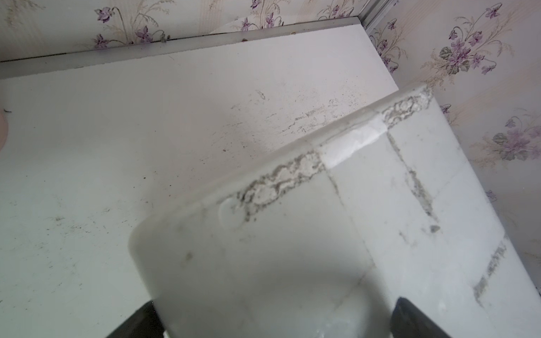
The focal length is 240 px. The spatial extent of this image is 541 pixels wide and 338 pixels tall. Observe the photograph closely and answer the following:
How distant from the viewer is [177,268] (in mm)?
71

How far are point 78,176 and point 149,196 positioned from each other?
0.238ft

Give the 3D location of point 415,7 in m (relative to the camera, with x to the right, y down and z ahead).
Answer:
(0.335, -0.347, 0.548)

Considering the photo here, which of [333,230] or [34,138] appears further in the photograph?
[34,138]

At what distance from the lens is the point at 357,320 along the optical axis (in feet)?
0.28

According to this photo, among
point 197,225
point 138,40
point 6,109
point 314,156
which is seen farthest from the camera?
point 138,40

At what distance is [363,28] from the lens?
0.57 meters

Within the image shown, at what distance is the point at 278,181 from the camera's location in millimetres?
88

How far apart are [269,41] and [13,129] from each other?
0.37 meters

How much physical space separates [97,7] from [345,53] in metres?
0.44

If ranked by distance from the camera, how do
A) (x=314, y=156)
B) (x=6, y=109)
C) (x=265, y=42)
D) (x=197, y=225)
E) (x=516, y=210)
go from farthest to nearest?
(x=516, y=210), (x=265, y=42), (x=6, y=109), (x=314, y=156), (x=197, y=225)

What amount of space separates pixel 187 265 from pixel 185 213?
15 mm

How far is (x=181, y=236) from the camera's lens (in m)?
0.07

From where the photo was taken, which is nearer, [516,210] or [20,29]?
[20,29]

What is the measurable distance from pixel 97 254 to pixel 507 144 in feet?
2.45

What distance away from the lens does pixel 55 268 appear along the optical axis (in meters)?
0.23

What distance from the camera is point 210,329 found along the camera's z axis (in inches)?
2.74

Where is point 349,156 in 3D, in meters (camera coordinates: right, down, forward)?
(0.035, -0.005, 0.106)

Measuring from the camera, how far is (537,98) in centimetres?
44.4

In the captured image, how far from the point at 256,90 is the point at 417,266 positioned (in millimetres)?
343

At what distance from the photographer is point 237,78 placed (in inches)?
15.24

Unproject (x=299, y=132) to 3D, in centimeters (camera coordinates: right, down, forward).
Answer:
(4.9, -5.7, 40.2)
